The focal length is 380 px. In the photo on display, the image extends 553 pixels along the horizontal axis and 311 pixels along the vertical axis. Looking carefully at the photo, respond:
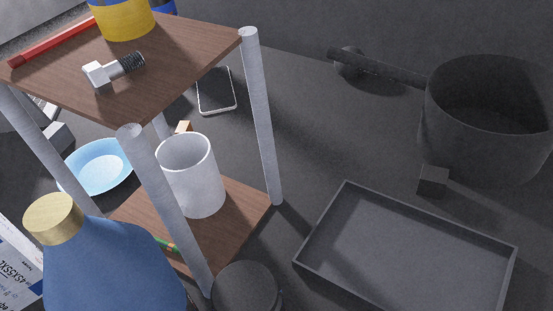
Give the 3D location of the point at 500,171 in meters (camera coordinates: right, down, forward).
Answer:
(0.325, 0.024, 0.555)

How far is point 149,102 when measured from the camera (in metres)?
0.334

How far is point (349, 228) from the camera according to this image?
56.2cm

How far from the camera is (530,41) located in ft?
2.341

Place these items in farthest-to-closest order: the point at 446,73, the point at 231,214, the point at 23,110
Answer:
the point at 446,73, the point at 231,214, the point at 23,110

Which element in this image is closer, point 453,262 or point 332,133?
point 453,262

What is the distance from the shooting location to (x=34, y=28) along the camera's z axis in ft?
3.810

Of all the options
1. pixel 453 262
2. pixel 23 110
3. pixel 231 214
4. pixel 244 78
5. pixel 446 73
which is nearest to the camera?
pixel 23 110

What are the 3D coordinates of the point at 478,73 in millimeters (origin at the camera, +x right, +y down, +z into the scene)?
(347, -141, 661)

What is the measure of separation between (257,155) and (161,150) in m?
0.186

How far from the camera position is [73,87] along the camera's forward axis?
36.3 centimetres

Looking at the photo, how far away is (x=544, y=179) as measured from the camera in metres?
0.589

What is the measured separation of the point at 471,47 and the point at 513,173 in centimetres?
33.7

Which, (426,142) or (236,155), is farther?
(236,155)

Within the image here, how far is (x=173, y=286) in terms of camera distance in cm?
31.8

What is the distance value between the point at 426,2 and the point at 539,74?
0.272 m

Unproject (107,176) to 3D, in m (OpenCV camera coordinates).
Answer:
(-0.303, 0.038, 0.685)

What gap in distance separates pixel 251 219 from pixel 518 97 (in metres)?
0.494

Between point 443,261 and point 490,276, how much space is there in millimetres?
57

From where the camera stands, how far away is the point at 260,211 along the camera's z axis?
1.948ft

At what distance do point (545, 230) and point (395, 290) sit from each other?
0.234 meters

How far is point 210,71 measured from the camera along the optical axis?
879mm

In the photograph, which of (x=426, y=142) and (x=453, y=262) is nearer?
(x=453, y=262)
